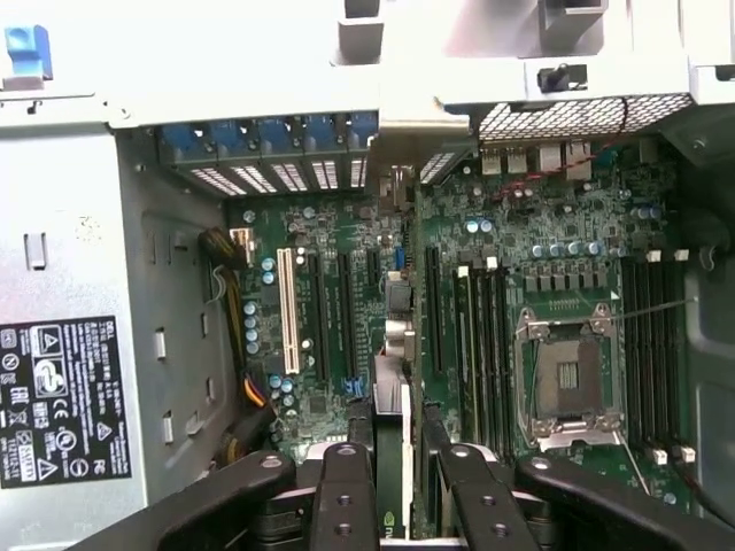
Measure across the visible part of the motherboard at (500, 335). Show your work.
True size: about 31.6 cm
Edge pixels: (247, 352), (682, 323)
Size in the image = sqrt((682 - 247)^2 + (352 - 323)^2) = 436 px
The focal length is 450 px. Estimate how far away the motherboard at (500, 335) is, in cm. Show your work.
Distance from the camera = focal length * true size / size in the image = 450 * 31.6 / 436 = 32.6 cm
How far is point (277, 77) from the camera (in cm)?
16.7
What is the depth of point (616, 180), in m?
0.326
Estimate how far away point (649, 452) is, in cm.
31.6
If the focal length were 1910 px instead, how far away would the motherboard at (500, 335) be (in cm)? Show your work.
Distance from the camera = focal length * true size / size in the image = 1910 * 31.6 / 436 = 138.4 cm
